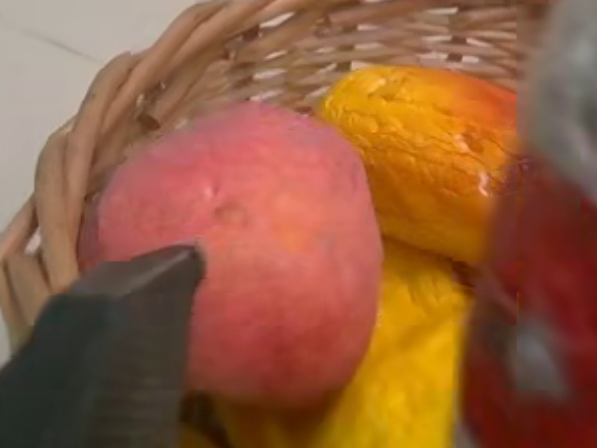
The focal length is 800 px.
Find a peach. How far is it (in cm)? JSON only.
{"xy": [256, 183], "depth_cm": 14.8}
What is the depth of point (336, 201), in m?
0.155
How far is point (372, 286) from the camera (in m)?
0.159
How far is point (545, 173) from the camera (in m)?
0.069
